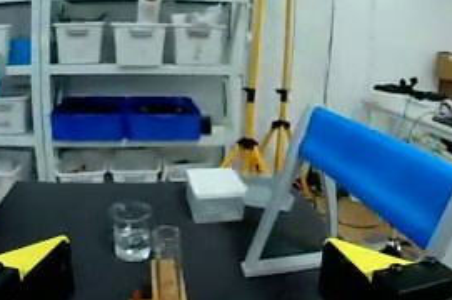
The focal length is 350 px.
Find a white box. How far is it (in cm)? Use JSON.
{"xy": [137, 39], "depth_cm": 178.9}
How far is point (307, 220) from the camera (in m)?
0.67
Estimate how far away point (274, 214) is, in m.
0.49
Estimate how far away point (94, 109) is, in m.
2.21
